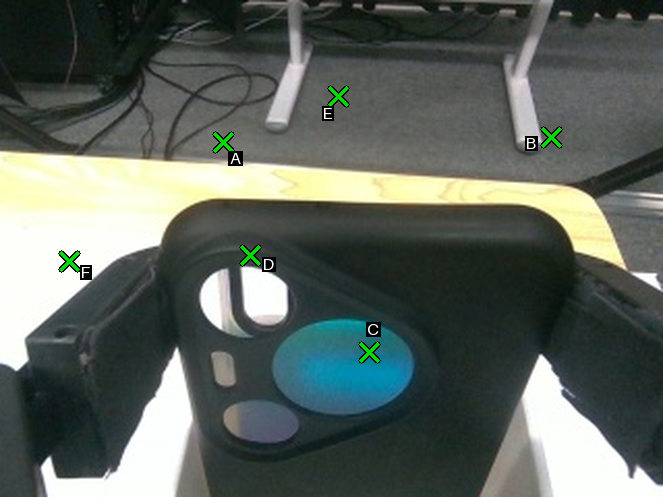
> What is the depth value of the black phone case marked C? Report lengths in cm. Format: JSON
{"value_cm": 8.9}
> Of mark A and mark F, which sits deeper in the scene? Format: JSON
{"value": "mark A"}
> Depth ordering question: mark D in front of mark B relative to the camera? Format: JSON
{"value": true}
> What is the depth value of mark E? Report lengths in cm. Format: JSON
{"value_cm": 150.8}
